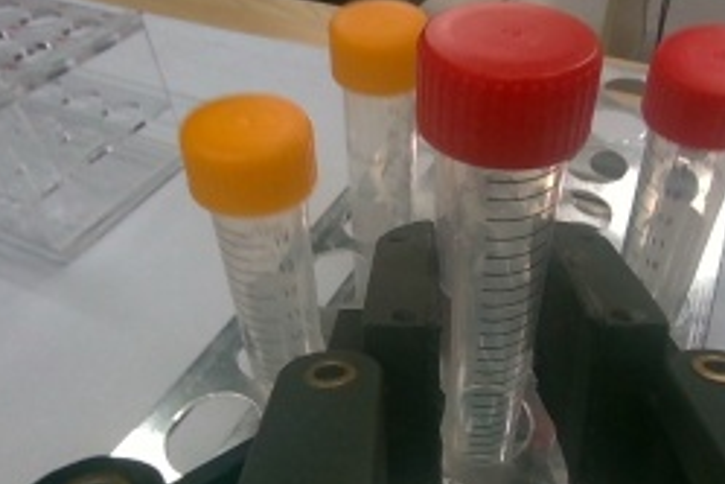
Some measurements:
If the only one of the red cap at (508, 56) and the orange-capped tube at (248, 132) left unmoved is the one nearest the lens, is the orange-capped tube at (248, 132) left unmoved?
no
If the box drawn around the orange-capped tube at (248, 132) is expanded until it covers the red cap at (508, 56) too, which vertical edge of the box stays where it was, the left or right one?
left
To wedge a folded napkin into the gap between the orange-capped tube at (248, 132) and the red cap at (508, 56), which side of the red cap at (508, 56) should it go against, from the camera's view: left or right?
left
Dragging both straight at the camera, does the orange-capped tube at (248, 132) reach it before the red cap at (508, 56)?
no
